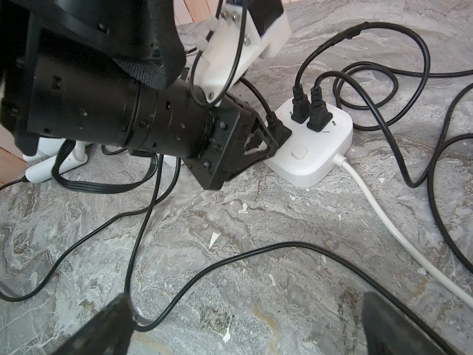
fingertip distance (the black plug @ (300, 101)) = 8.9 inches
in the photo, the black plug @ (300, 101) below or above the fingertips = above
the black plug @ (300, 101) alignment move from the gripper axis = 2.3 inches right / 1.4 inches up
